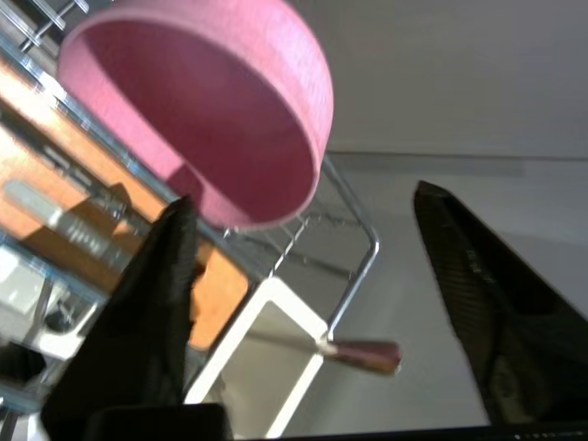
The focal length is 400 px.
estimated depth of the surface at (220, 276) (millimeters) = 185
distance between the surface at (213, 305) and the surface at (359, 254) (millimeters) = 119
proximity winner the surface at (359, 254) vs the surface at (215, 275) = surface at (215, 275)
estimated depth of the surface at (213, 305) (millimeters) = 185
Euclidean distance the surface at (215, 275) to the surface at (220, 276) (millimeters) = 2
